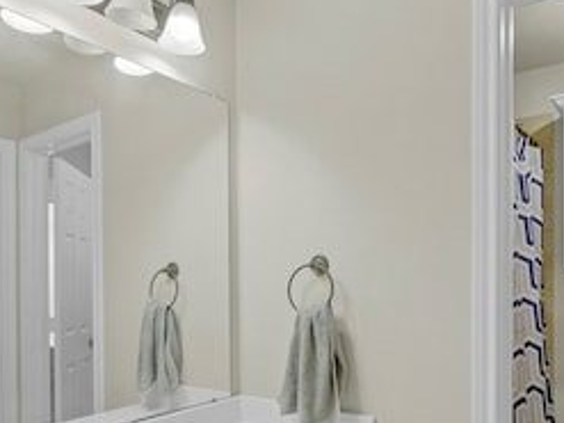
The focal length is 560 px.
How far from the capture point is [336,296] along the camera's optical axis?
67.4 inches

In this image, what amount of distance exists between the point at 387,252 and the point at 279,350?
49 cm

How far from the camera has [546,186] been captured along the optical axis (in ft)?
9.60

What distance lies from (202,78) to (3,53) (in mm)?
683

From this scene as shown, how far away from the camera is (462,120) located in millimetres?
1548

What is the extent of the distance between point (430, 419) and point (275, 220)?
0.80 m

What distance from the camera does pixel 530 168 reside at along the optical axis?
8.60 feet

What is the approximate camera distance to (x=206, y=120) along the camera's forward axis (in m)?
1.96

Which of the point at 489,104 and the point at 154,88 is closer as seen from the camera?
the point at 489,104

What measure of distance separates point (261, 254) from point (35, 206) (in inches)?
29.7

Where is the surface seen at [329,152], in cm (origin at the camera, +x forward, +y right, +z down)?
(179, 15, -17)

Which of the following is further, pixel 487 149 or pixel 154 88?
pixel 154 88

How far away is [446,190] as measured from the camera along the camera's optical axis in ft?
5.08

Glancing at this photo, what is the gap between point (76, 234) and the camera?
1.55m

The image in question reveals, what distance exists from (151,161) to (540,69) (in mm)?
2175

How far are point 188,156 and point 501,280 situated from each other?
105 centimetres

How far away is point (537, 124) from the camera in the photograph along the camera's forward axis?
303 cm

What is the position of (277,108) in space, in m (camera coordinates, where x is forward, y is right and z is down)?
(1.93, -0.02, -0.32)

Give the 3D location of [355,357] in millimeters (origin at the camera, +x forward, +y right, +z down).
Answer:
(1648, 220, 456)

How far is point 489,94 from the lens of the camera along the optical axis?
150 cm

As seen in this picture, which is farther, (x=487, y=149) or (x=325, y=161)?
(x=325, y=161)
